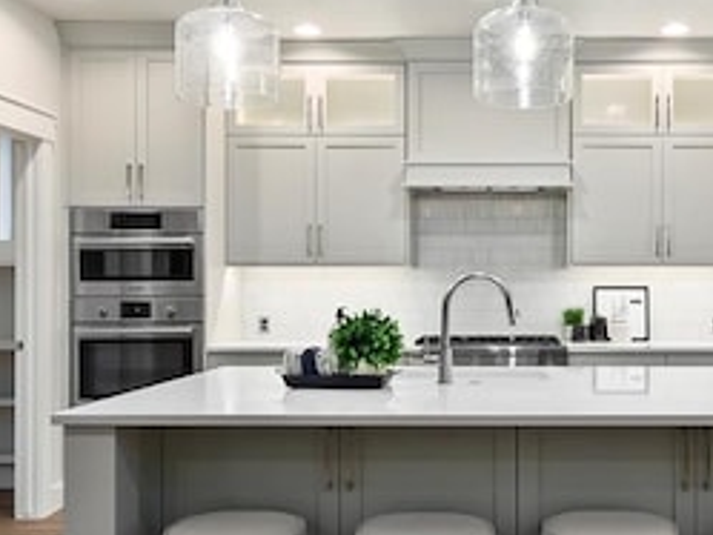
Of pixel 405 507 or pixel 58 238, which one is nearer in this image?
pixel 405 507

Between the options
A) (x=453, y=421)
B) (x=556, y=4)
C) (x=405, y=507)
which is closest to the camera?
(x=453, y=421)

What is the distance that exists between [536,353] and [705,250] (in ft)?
3.71

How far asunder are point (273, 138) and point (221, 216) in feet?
1.69

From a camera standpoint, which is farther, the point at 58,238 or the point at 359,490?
the point at 58,238

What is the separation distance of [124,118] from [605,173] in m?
2.62

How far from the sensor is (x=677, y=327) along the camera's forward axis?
5409 millimetres

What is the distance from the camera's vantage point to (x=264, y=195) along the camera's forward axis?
5.39m

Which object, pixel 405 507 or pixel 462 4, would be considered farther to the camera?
pixel 462 4

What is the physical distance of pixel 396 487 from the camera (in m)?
2.66

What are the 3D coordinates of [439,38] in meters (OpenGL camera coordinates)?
(0.47, 1.25, -5.21)

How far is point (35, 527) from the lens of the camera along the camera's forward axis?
4.93 meters

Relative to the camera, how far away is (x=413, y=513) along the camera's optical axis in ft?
8.15

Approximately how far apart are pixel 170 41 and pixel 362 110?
108 cm

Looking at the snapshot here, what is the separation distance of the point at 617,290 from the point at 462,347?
3.44 ft

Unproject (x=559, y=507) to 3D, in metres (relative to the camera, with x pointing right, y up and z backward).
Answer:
(0.57, -0.67, -2.59)

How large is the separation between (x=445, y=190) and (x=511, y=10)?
2571 millimetres

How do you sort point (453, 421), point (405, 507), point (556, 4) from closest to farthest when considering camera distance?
point (453, 421) < point (405, 507) < point (556, 4)

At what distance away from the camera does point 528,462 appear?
2609 mm

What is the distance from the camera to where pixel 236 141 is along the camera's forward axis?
542cm

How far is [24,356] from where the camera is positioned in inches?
198

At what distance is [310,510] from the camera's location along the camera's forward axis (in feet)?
8.88

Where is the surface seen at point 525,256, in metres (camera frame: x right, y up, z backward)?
(0.99, 0.07, -5.41)
